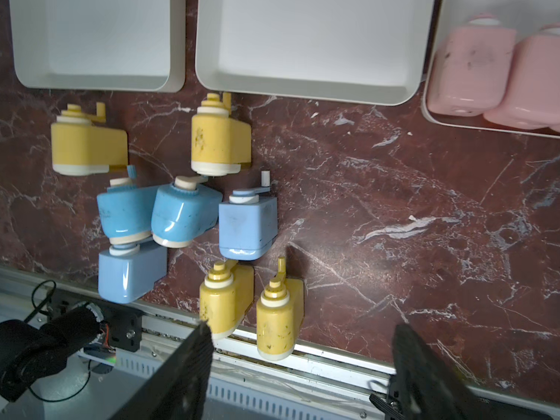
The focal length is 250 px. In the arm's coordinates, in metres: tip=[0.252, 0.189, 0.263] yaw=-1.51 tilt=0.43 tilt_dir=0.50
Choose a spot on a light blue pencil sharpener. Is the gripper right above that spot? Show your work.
Light blue pencil sharpener: at (248, 214)
Where the gripper would land: (337, 217)
Error right in the image ≈ -0.097 m
Error up in the image ≈ 0.013 m
Image right, in the arm's axes = (cos(yaw), sin(yaw)) = (cos(-1.51), sin(-1.51)) = (0.061, -0.998)
Image up, in the arm's axes = (-sin(yaw), cos(yaw)) = (0.998, 0.061)
Move = error right × image right + error up × image up = -0.097 × (0.061, -0.998) + 0.013 × (0.998, 0.061) = (0.007, 0.098) m
Target = tip + move = (0.252, 0.189) + (0.007, 0.098) = (0.259, 0.287) m
Distance to move = √(0.007² + 0.098²) = 0.098 m
Lined up (within 0.02 m)? 0.098 ≥ 0.02, so no
